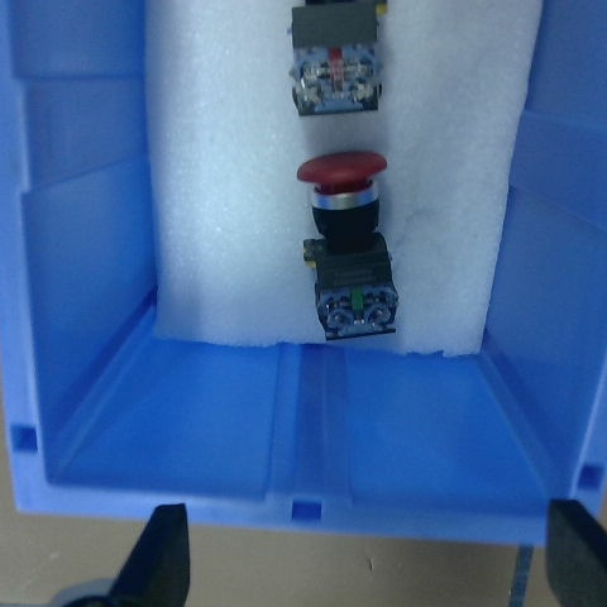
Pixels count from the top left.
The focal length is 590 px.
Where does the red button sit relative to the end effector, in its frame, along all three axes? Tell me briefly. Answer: I'd say 5mm to the left, 102mm up and 94mm forward.
